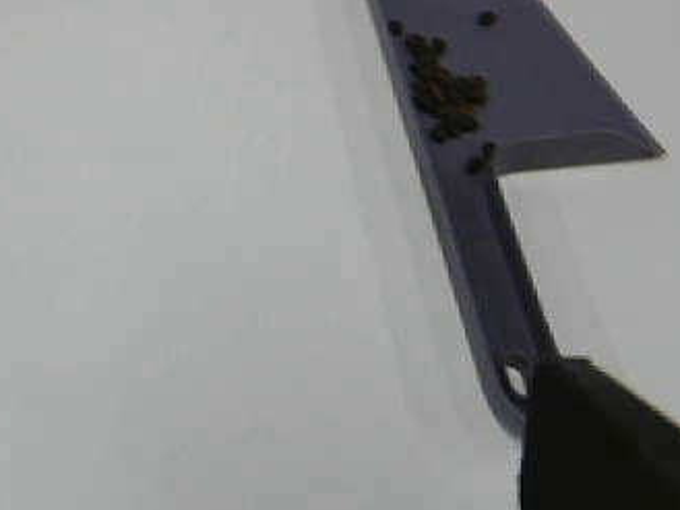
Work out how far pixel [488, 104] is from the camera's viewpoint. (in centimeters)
That's 51.7 centimeters.
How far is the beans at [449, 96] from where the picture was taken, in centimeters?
The beans at [449, 96] sits about 51.6 centimeters away.
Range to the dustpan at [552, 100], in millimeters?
The camera is 521 millimeters from the dustpan at [552, 100].
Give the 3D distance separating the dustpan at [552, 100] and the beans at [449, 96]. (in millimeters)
It comes to 51 millimeters.
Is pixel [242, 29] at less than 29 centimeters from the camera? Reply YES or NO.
NO
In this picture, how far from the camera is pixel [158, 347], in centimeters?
42.7 centimeters, roughly.
